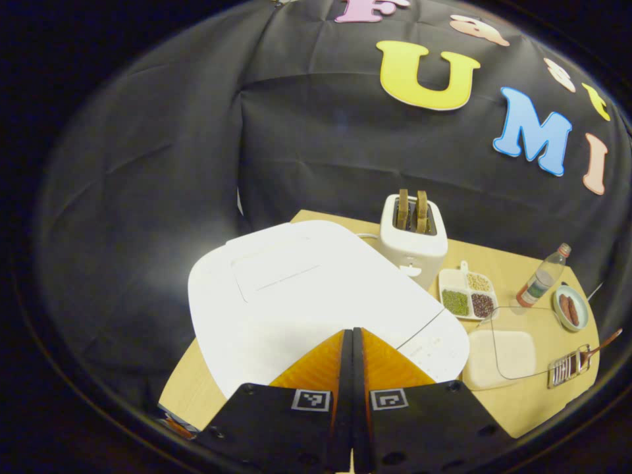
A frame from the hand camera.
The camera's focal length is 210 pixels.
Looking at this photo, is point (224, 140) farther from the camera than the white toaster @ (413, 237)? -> yes
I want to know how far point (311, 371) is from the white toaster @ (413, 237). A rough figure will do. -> approx. 351 mm
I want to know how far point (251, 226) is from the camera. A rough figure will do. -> approx. 992 mm
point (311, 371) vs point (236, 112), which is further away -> point (236, 112)
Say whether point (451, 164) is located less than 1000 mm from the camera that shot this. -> yes
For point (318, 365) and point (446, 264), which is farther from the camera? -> point (446, 264)
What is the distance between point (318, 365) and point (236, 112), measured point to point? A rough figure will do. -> approx. 876 mm
